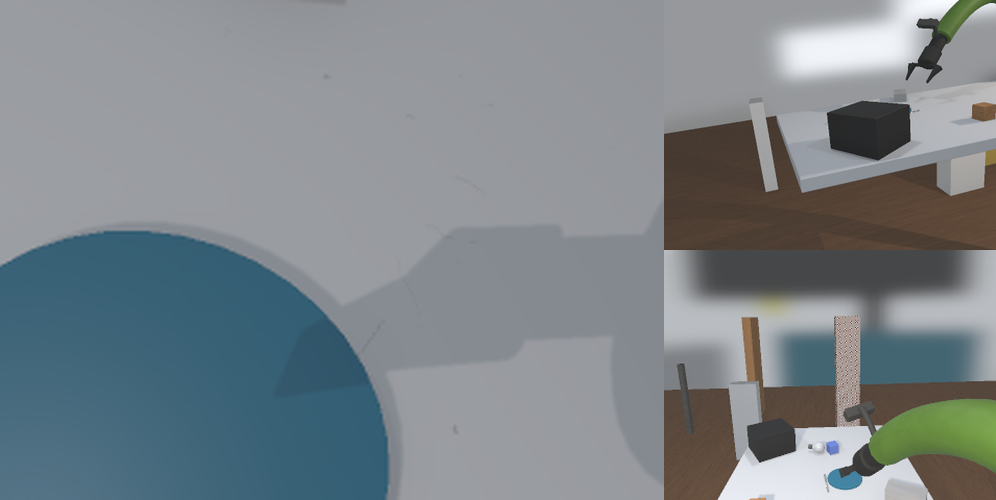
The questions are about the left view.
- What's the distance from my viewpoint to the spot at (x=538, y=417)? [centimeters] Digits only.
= 30.8
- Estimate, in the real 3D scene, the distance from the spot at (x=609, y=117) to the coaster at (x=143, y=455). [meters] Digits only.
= 0.167
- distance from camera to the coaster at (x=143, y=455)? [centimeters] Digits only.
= 27.3
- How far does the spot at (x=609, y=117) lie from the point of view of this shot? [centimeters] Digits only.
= 36.9
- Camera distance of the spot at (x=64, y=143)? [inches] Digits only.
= 12.6
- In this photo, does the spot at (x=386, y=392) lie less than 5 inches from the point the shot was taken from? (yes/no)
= No
